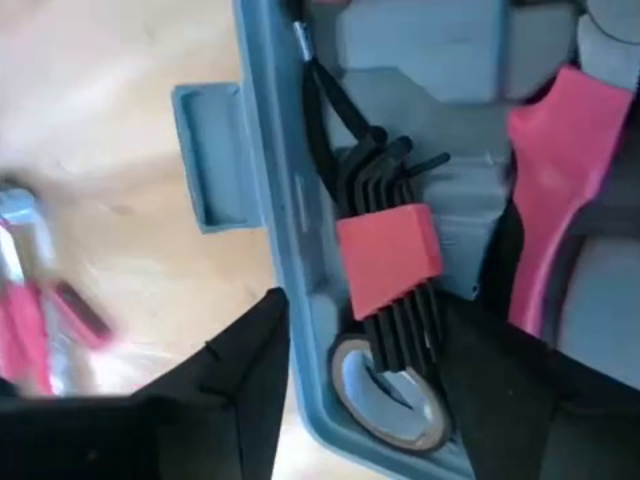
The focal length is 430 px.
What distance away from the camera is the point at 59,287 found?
0.281m

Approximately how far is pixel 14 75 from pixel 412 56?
0.223 metres

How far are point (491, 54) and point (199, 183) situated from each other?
0.325ft

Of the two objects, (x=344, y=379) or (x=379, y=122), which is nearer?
(x=379, y=122)

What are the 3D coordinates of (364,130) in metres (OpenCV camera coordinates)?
(0.011, -0.028, 0.109)

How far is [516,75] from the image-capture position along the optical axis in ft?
0.288

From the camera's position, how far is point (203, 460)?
0.156 ft

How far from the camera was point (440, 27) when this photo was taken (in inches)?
3.58

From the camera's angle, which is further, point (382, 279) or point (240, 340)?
point (382, 279)

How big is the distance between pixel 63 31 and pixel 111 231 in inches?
3.70

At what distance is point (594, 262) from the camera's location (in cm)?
9.0

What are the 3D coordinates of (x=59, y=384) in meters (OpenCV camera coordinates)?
(-0.198, 0.110, 0.332)

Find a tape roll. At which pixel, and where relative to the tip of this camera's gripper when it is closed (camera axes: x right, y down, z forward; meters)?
(383, 392), offset (0.006, 0.027, 0.020)

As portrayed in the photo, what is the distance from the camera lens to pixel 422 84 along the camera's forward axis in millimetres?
97

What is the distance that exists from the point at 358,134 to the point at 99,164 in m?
0.153

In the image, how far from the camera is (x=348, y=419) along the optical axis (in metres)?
0.142

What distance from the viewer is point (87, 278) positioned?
0.263m

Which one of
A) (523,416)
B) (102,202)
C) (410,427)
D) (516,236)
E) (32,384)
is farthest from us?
(32,384)
